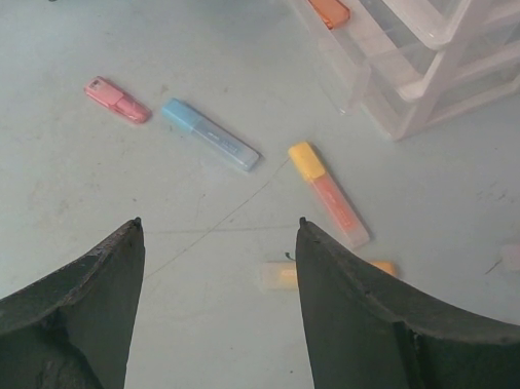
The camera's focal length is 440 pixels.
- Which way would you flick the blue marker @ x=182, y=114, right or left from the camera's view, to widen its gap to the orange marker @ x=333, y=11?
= left
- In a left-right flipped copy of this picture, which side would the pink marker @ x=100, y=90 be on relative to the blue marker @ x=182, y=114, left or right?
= right
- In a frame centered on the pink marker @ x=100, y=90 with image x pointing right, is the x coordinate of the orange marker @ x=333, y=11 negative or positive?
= positive
